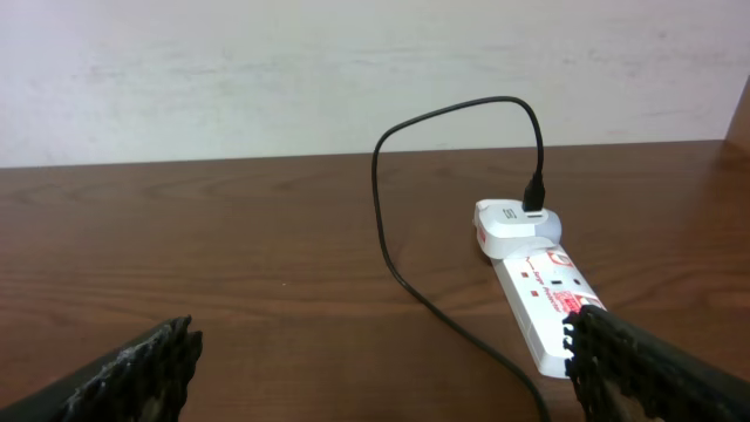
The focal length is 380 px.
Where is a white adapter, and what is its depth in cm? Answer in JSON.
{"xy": [547, 291], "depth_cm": 29.3}
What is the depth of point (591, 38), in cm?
52.3
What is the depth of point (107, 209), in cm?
50.3
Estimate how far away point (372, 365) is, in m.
0.28
